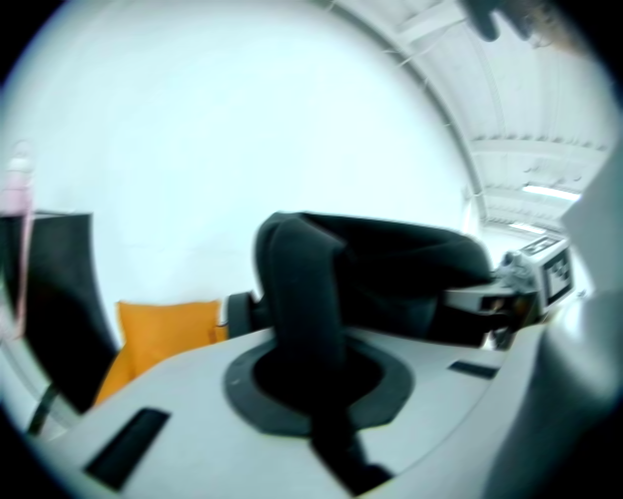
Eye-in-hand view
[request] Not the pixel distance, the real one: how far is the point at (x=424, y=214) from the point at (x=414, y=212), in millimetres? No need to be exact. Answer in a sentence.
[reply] The 3D distance between the point at (x=424, y=214) and the point at (x=414, y=212) comes to 196 mm.
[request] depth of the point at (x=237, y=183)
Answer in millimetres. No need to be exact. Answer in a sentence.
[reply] The camera sees the point at (x=237, y=183) at a depth of 474 mm.
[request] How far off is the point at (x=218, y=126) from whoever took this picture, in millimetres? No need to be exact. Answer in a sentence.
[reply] From the viewpoint of this photo, the point at (x=218, y=126) is 389 mm away.
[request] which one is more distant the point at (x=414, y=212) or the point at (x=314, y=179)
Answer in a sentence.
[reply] Of the point at (x=414, y=212) and the point at (x=314, y=179), the one farther from the camera is the point at (x=414, y=212).
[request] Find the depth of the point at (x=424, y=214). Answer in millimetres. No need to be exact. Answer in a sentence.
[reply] The distance from the camera to the point at (x=424, y=214) is 1098 mm.
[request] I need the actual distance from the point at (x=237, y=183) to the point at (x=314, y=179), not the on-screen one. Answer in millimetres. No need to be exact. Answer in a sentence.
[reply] The Euclidean distance from the point at (x=237, y=183) to the point at (x=314, y=179) measures 307 mm.
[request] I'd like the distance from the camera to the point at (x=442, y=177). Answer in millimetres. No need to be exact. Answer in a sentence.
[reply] The point at (x=442, y=177) lies at roughly 1219 mm from the camera.
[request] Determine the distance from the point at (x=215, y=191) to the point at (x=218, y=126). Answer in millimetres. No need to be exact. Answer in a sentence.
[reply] The distance separating the point at (x=215, y=191) and the point at (x=218, y=126) is roughly 238 mm.
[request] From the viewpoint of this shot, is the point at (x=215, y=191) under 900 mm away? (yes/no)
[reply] yes
